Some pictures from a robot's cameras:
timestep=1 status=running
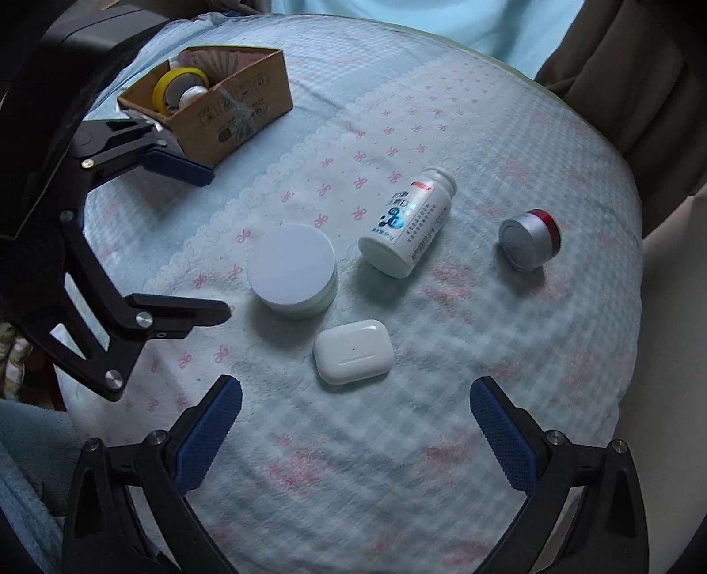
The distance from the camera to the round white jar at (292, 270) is 0.186 metres.
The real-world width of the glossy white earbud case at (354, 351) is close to 0.057 metres.
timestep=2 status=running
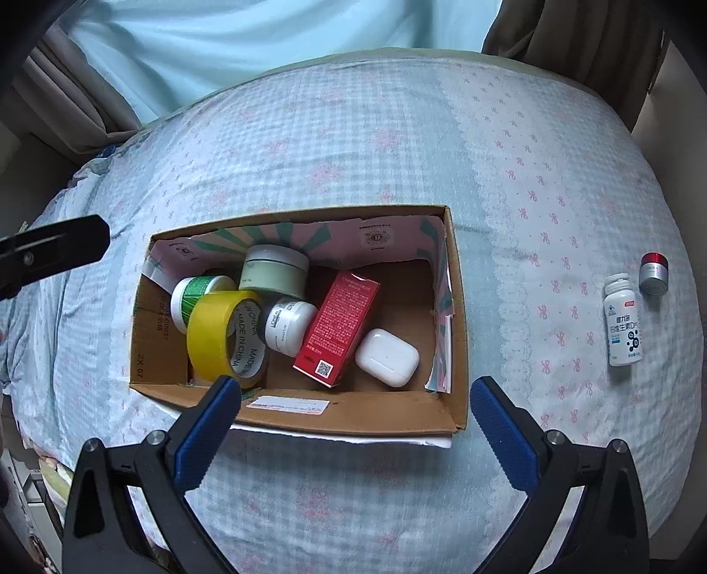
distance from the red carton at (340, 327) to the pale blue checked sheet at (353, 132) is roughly 0.280 metres
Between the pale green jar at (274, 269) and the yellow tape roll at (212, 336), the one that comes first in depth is the yellow tape roll.
